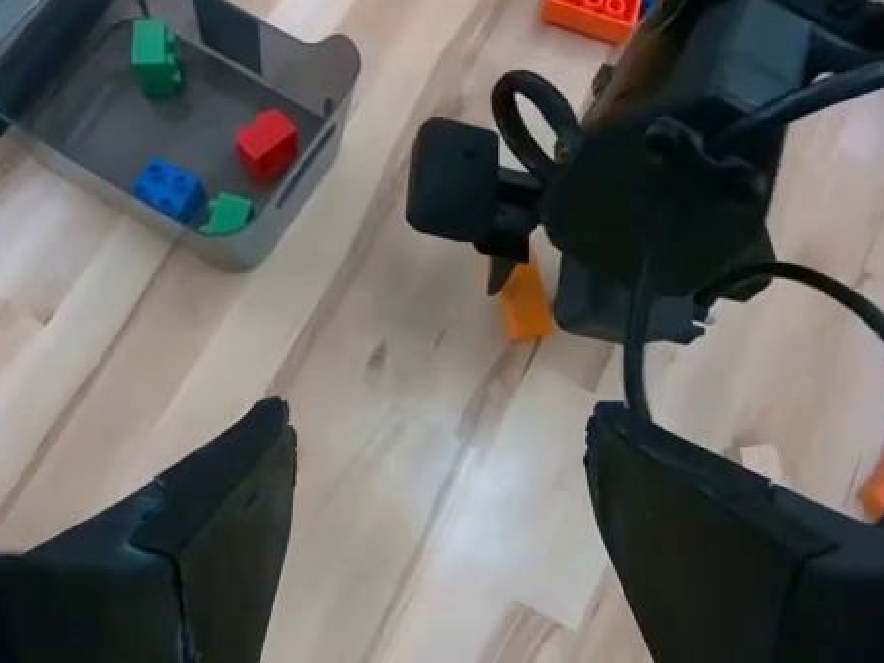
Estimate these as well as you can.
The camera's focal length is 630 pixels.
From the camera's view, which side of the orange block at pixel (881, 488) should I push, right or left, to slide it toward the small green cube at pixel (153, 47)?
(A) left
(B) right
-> B
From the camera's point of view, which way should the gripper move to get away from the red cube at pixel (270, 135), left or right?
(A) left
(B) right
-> B
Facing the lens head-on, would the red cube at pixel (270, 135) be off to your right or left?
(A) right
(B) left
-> A
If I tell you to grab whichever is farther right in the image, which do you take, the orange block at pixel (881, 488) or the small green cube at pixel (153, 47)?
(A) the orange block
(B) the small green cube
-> A
